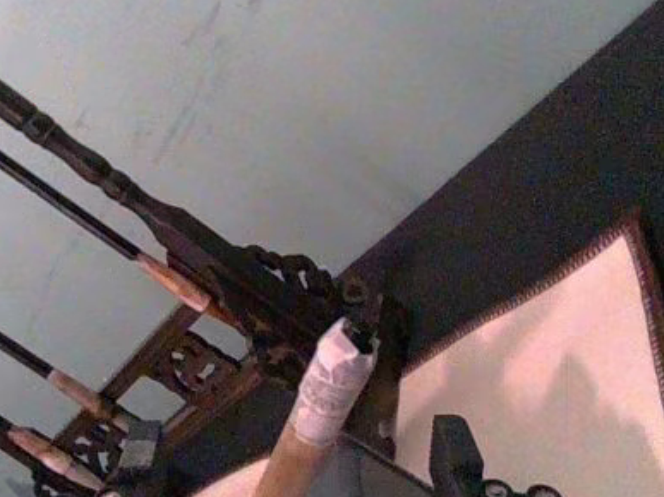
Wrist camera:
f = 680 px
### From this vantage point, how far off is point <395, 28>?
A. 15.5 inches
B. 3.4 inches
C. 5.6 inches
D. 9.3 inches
A

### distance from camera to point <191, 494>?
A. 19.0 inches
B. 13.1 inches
A

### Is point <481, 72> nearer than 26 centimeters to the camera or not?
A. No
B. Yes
A

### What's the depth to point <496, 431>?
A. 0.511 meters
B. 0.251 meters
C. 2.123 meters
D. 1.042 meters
B

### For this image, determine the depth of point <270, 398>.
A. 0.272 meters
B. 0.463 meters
B

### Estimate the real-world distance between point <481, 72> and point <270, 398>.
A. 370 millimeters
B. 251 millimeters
B

